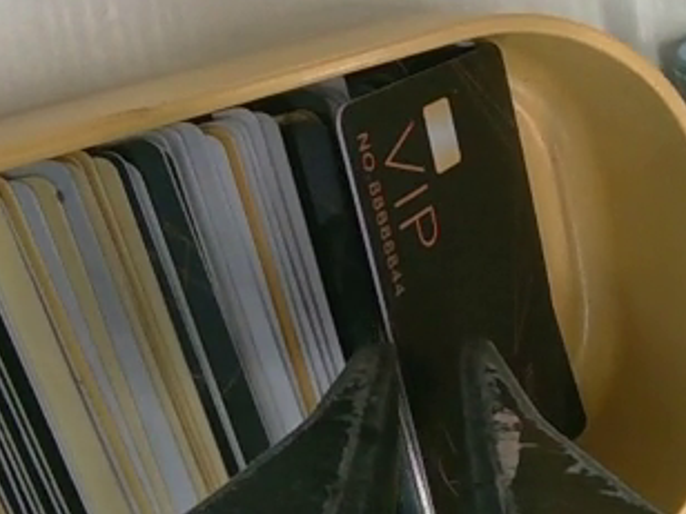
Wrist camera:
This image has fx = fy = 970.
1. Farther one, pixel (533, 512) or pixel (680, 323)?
pixel (680, 323)
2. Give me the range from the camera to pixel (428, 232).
5.7 in
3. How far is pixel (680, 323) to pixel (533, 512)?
3.4 in
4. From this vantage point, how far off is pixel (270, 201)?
5.6 in
